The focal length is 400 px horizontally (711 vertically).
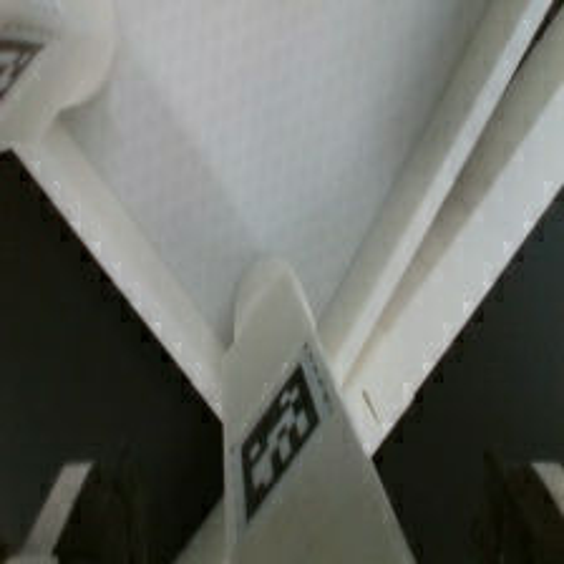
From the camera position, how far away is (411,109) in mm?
172

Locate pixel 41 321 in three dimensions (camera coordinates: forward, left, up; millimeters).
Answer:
(167, 102, -10)

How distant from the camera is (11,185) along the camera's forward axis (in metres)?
0.16

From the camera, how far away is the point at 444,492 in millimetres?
207

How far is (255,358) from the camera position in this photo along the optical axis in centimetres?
12.9

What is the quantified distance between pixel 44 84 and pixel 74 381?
9.1 centimetres

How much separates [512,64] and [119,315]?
0.17 meters

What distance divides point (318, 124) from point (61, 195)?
0.319 feet

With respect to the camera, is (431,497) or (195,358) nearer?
(195,358)

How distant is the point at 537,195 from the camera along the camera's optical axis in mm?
155

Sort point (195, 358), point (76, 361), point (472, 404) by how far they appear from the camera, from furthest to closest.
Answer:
1. point (472, 404)
2. point (76, 361)
3. point (195, 358)

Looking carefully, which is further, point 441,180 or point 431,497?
point 431,497

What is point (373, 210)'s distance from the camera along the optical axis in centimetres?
17.7

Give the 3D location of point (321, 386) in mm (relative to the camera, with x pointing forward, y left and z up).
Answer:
(96, -8, -15)

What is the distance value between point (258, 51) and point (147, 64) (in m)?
0.04

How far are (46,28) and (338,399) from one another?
79mm

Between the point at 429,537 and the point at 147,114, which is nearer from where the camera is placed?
the point at 147,114

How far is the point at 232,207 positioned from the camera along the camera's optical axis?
0.553 ft

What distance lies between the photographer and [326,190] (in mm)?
173

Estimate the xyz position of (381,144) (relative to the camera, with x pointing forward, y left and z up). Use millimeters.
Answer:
(173, -41, 32)

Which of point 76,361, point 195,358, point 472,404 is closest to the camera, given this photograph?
point 195,358

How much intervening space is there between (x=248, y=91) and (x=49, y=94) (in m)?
0.07

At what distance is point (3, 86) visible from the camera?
87mm
